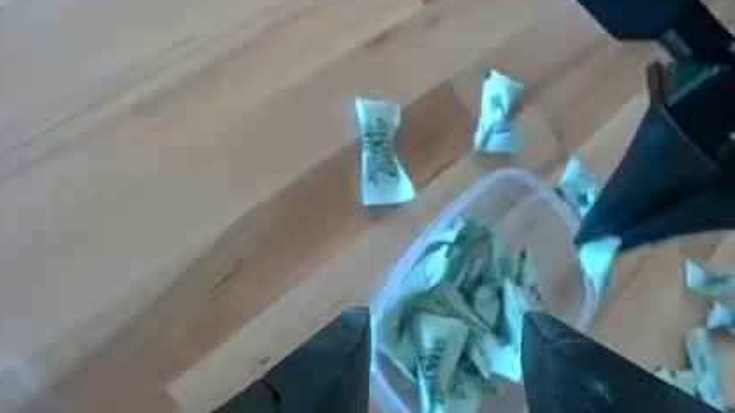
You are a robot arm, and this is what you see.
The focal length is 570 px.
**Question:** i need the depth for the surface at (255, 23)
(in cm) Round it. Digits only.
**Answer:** 31

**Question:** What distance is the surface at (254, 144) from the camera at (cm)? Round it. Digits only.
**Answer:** 30

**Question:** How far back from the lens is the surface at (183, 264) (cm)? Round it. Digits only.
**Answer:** 27

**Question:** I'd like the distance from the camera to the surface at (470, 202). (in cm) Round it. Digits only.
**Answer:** 34

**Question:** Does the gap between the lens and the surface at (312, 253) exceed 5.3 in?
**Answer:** yes

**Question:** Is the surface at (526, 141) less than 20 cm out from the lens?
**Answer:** no

